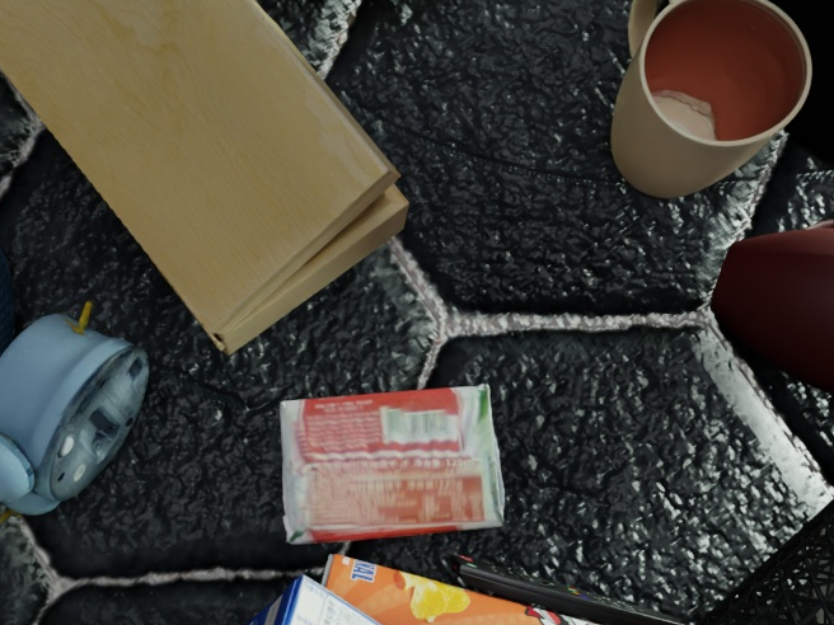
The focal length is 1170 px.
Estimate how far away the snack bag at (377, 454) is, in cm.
61.8
